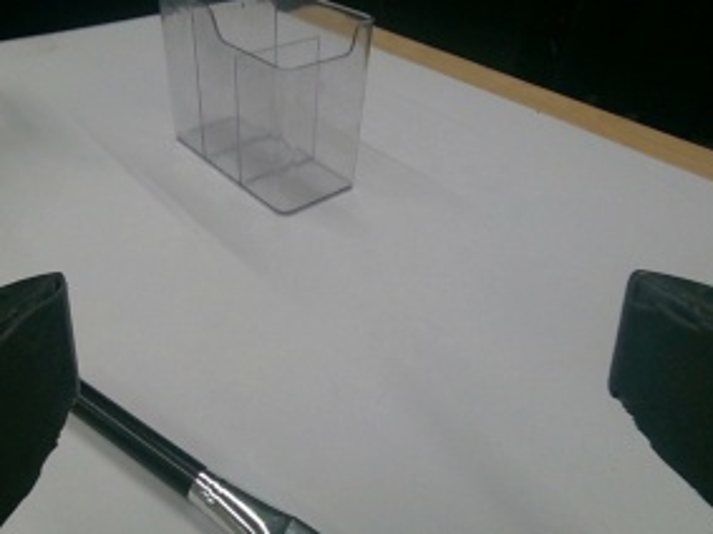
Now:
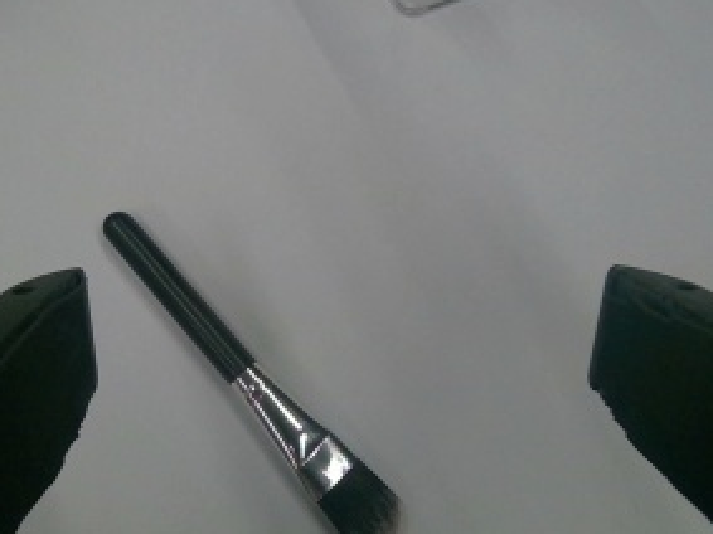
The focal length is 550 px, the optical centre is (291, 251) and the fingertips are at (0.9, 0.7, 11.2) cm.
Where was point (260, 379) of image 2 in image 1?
[214, 481]
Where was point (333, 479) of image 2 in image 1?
out of view
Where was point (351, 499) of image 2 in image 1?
out of view
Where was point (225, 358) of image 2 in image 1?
[176, 468]
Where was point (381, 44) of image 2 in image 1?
[268, 234]
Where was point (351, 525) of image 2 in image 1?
out of view
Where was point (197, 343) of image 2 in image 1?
[145, 464]
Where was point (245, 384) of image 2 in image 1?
[201, 490]
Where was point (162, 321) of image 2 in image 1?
[106, 458]
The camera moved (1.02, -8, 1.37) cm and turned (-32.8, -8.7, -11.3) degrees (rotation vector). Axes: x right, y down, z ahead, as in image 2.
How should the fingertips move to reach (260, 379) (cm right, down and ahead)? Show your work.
In image 1: (214, 481)
Lens distortion: small
With the camera's turn undone = (214, 481) rotated by (32.8, 8.7, 11.3) degrees = (292, 144)
Parallax in y = 144 - 379 = -235 px
Pixels from centre = 144 - 251 = -107 px
Depth = (focal length * move down - pixels from centre * move ahead) / parallax = (550 * (-8) - (-107) * 1.37) / (-235) = (-4400 - (-146.59)) / (-235) = -4253.41 / (-235) = 18.1 cm
Right of the camera = (x - centre x) * depth / focal length = (260 - 291) * 18.1 / 550 = -1.0 cm
Down from the camera = (y - centre y) * depth / focal length = (379 - 251) * 18.1 / 550 = 4.2 cm
From the fingertips = (right, down, depth) - fingertips = (-1.0, 4.2, 18.1) - (0.9, 0.7, 11.2) = (-1.9, 3.5, 6.9) cm
Is that point where the fingertips would close? no
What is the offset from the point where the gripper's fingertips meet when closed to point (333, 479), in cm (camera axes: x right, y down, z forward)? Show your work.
In image 1: out of view, so can't triangulate
Depth ~ 17.4 cm
Right of the camera = (x - centre x) * depth / focal length = (333 - 291) * 17.4 / 550 = 1.3 cm
Down from the camera = (y - centre y) * depth / focal length = (479 - 251) * 17.4 / 550 = 7.2 cm
From the fingertips = (right, down, depth) - fingertips = (1.3, 7.2, 17.4) - (0.9, 0.7, 11.2) = (0.4, 6.5, 6.2) cm
Is that point where the fingertips would close? no
